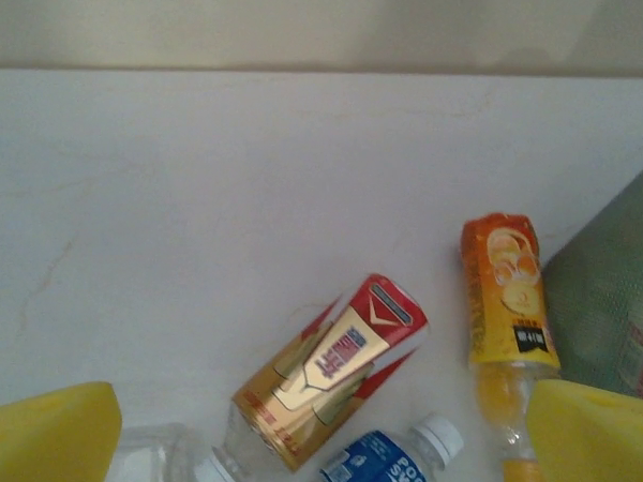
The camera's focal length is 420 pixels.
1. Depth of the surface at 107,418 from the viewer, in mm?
Around 89 mm.
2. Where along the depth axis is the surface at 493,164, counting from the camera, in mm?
Around 456 mm.
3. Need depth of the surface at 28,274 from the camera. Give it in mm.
Around 350 mm.
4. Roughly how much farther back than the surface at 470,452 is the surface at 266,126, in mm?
Around 139 mm.
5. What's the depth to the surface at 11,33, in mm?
Around 433 mm.
